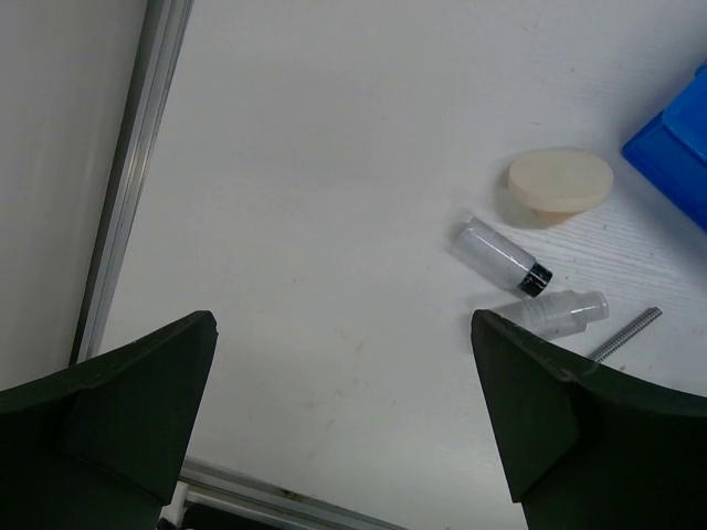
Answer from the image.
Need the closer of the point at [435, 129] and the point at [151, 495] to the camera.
The point at [151, 495]
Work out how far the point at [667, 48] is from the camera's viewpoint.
41.9cm
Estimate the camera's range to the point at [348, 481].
43.4cm
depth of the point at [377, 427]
43.3cm
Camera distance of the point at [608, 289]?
41.3cm
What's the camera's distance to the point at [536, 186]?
37.9cm
